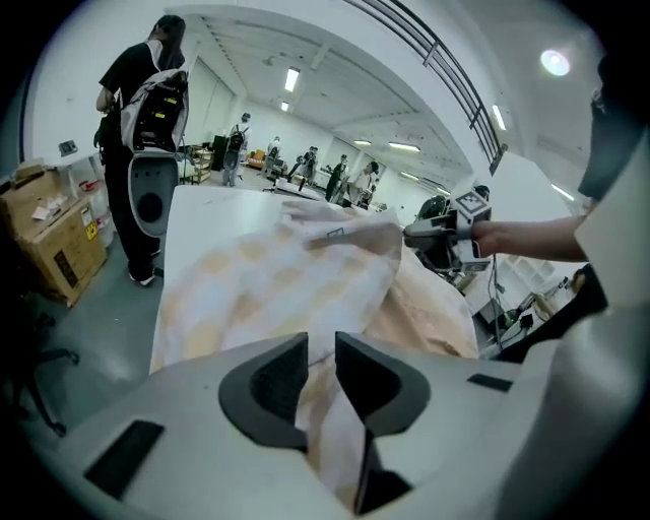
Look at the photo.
**Question:** What's the distance from my viewpoint to the tablecloth at (273, 285)?
**Answer:** It's roughly 18.6 cm from the lens.

**Question:** Roughly how far is the tablecloth at (273, 285) from the point at (239, 149) in the actual scene?
**Answer:** It comes to 429.3 cm.

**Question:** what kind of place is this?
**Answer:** it's a big indoor workspace with white walls and ceiling lights.

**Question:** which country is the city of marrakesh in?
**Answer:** marrakesh is in morocco.

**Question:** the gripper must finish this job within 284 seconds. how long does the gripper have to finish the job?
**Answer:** it has 284 seconds to finish.

**Question:** what is distance of the point at (194, 310) to the camera
**Answer:** It's roughly 11.8 cm from the lens.

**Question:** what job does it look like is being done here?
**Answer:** handling or folding a cloth

**Question:** What depth would a depth sensor at the camera report for the point at (303, 291)?
**Answer:** Somewhere near 19.6 cm.

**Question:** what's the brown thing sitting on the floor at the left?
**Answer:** a cardboard box

